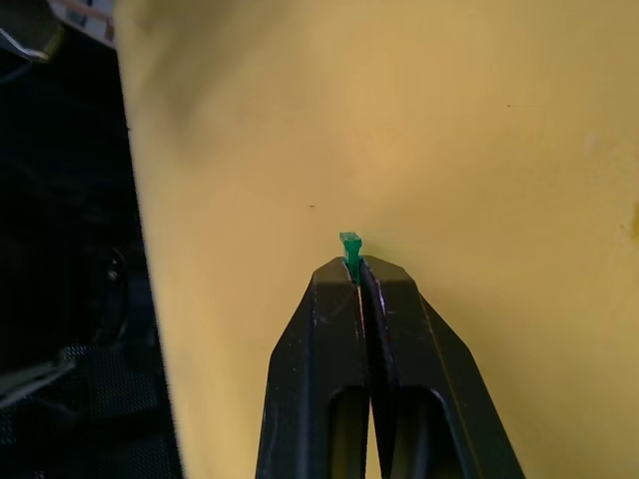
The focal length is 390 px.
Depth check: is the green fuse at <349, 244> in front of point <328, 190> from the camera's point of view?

Yes.

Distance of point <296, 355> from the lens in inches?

2.5 in.

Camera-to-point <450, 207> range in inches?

4.0 in.

